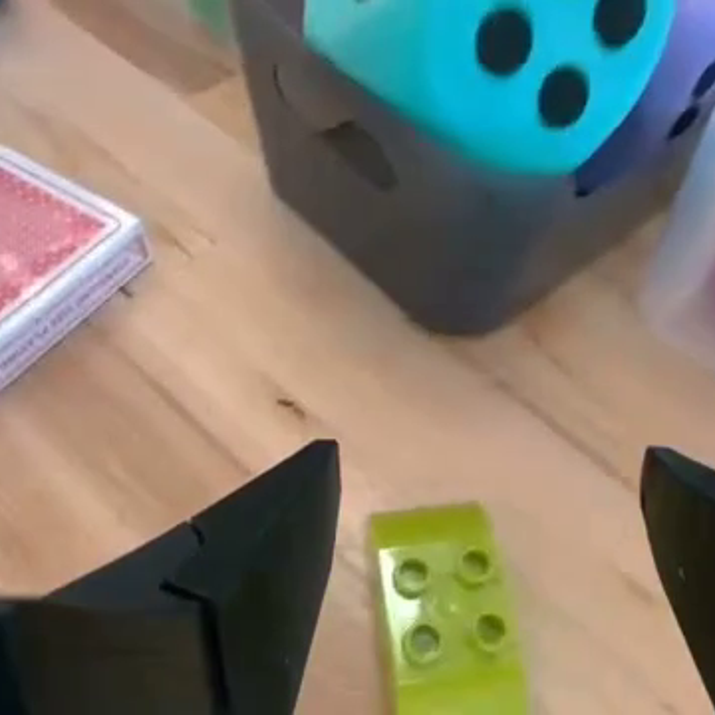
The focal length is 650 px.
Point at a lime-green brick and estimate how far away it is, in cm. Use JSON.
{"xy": [439, 594], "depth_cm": 15.9}
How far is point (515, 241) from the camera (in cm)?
18.5
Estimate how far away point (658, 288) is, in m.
0.240
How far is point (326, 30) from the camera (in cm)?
17.3
